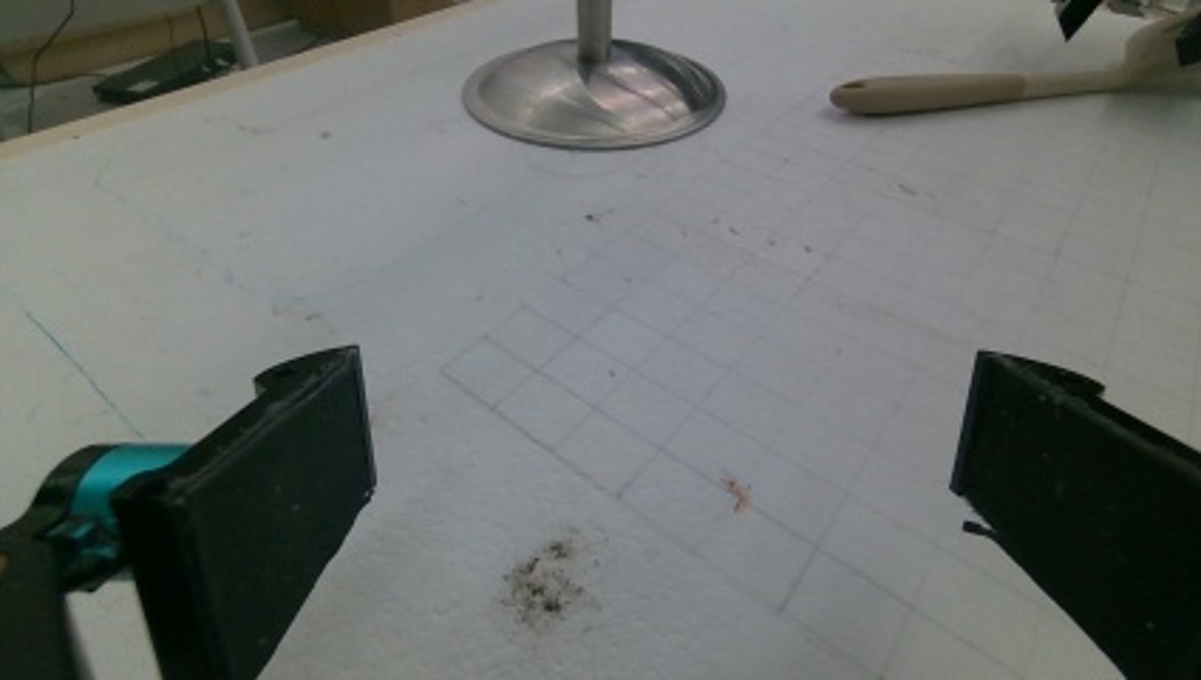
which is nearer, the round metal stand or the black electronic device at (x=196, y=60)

The round metal stand.

